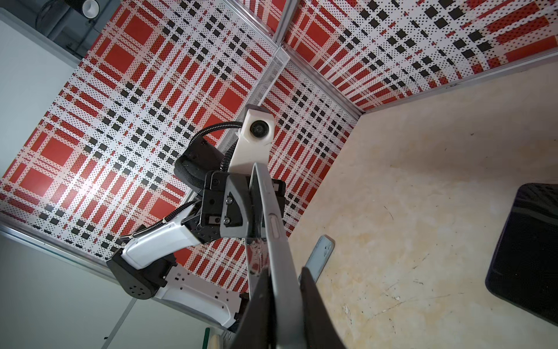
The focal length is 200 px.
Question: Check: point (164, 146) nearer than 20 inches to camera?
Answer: no

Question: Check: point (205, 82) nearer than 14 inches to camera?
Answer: no

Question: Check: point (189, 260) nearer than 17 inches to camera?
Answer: no

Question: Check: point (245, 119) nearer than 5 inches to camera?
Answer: no

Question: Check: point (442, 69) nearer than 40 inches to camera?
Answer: yes

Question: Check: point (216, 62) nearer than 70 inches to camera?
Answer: yes

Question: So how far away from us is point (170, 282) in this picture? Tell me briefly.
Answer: The z-distance from the camera to point (170, 282) is 17.5 inches.

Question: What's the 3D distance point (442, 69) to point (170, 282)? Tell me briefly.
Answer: Point (442, 69) and point (170, 282) are 33.3 inches apart.

